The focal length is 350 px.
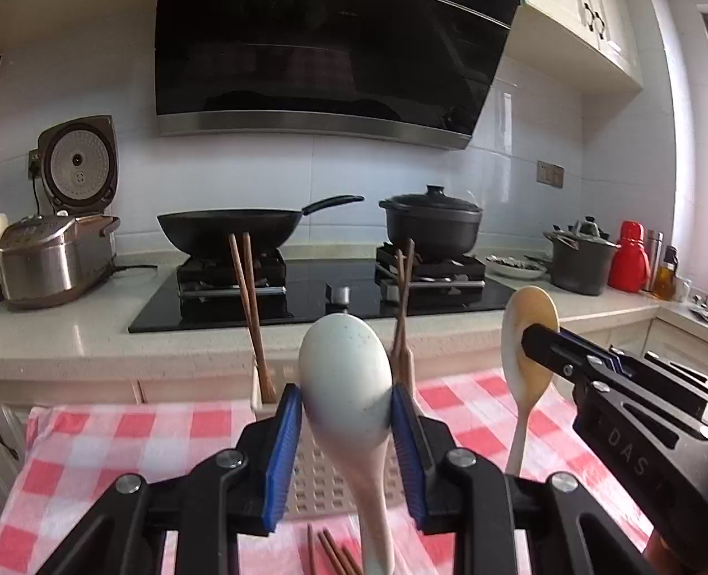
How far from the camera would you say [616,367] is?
0.402ft

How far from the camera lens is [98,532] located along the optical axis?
0.044 meters

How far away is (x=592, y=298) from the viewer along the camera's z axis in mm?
792

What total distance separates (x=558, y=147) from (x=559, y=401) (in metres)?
1.206

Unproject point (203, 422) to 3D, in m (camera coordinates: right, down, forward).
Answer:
(-0.202, 0.178, 0.406)

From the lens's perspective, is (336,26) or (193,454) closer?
(193,454)

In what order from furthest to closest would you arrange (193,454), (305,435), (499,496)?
(193,454) > (305,435) > (499,496)

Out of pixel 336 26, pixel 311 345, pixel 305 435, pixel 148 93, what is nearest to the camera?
pixel 311 345

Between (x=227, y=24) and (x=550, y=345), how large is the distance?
0.859m

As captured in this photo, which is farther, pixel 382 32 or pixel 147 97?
pixel 147 97

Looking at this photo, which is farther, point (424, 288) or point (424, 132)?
point (424, 132)

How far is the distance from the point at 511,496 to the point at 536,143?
1464mm

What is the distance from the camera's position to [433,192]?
0.772 metres

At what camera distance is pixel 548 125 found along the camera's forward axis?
116.9cm

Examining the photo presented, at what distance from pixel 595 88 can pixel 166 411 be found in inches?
70.99

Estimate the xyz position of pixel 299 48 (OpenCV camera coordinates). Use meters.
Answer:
(-0.124, -0.576, 0.679)

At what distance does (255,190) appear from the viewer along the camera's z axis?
0.936 meters

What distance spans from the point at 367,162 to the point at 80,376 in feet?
3.039

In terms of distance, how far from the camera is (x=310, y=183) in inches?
38.55

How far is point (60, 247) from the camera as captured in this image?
0.500 m

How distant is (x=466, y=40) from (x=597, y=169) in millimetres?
914

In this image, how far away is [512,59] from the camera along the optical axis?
3.434 feet

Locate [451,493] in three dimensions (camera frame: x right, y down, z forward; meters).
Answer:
(0.023, 0.047, 0.068)
